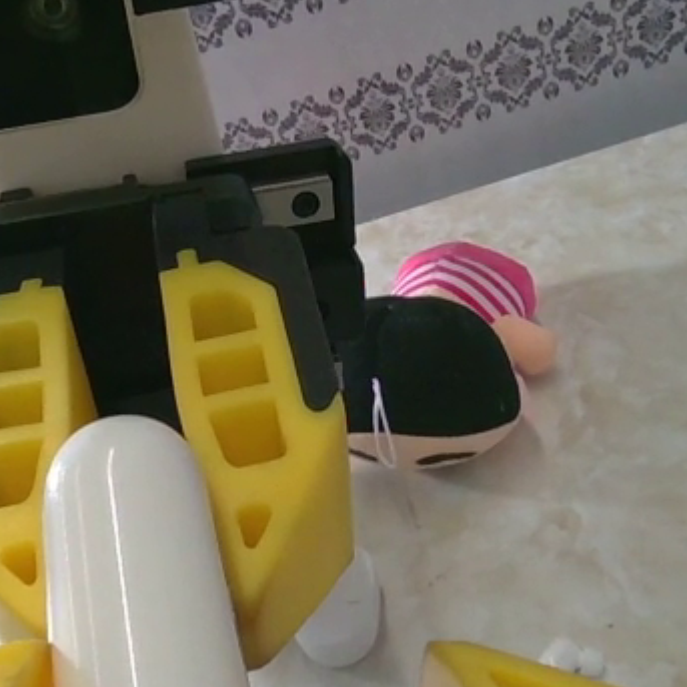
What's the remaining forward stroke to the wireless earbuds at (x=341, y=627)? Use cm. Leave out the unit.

21.5

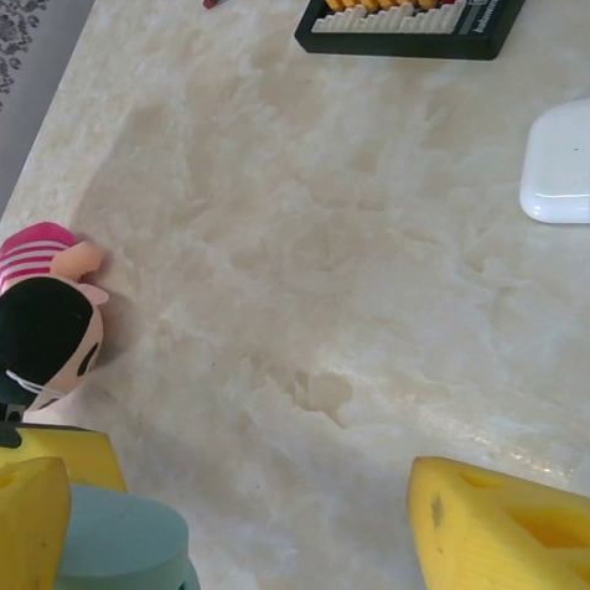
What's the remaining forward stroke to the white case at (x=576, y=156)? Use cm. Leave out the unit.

15.3

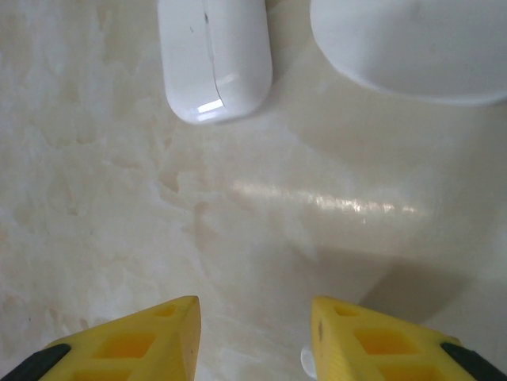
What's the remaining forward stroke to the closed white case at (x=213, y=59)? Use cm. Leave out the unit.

4.4

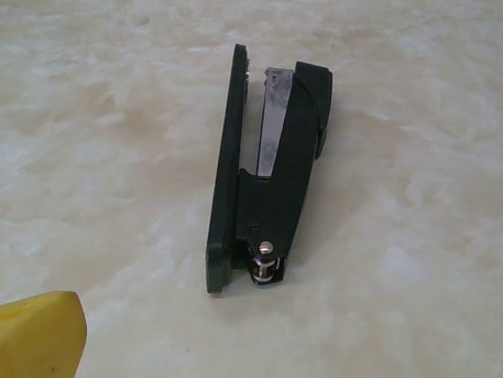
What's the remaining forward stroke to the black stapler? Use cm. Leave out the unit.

11.7

